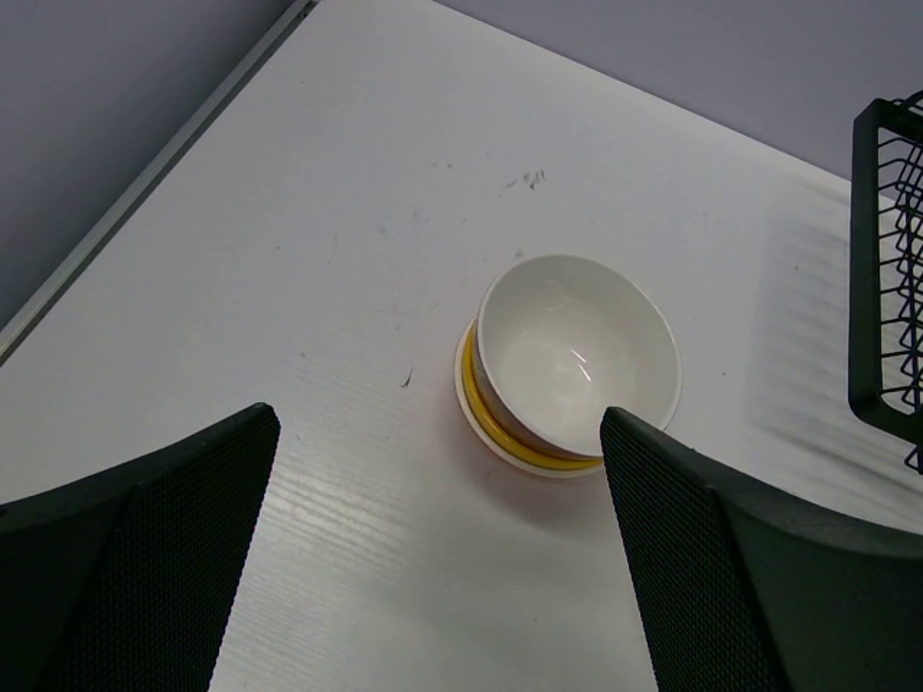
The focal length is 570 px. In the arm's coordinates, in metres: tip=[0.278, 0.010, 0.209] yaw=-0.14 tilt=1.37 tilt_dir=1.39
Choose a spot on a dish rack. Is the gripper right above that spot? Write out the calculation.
Dish rack: at (876, 273)
Going straight down, the gripper lands at: (375, 540)
Error right in the picture ≈ 0.262 m
Error up in the picture ≈ 0.138 m
Picture right, in the arm's axes = (cos(yaw), sin(yaw)) = (cos(-0.14), sin(-0.14)) = (0.990, -0.140)
Picture up, in the arm's axes = (-sin(yaw), cos(yaw)) = (0.140, 0.990)
Move = error right × picture right + error up × picture up = 0.262 × (0.990, -0.140) + 0.138 × (0.140, 0.990) = (0.279, 0.100) m
Goal = tip + move = (0.278, 0.010) + (0.279, 0.100) = (0.557, 0.110) m
Distance to move = √(0.279² + 0.100²) = 0.296 m
Lined up (within 0.02 m)? 0.296 ≥ 0.02, so no
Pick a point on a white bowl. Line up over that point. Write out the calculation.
White bowl: at (571, 345)
Going straight down, the gripper lands at: (375, 540)
Error right in the picture ≈ 0.104 m
Error up in the picture ≈ 0.110 m
Picture right, in the arm's axes = (cos(yaw), sin(yaw)) = (cos(-0.14), sin(-0.14)) = (0.990, -0.140)
Picture up, in the arm's axes = (-sin(yaw), cos(yaw)) = (0.140, 0.990)
Move = error right × picture right + error up × picture up = 0.104 × (0.990, -0.140) + 0.110 × (0.140, 0.990) = (0.118, 0.094) m
Goal = tip + move = (0.278, 0.010) + (0.118, 0.094) = (0.396, 0.104) m
Distance to move = √(0.118² + 0.094²) = 0.151 m
Lined up before moving (within 0.02 m)? 0.151 ≥ 0.02, so no
